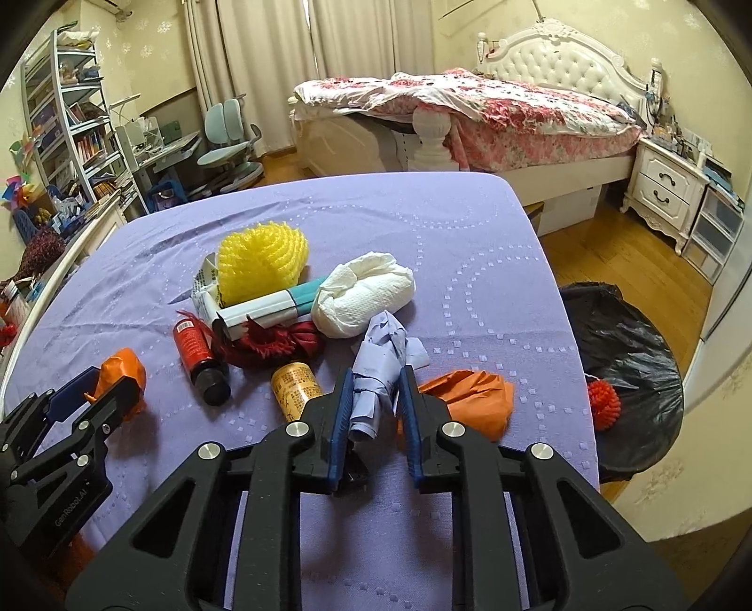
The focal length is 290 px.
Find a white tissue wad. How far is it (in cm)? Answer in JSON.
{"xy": [364, 287], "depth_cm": 16.0}
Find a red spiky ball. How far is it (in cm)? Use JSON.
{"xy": [604, 399], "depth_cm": 26.5}
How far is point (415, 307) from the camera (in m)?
0.18
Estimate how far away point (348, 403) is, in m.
0.10
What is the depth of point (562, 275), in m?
1.01
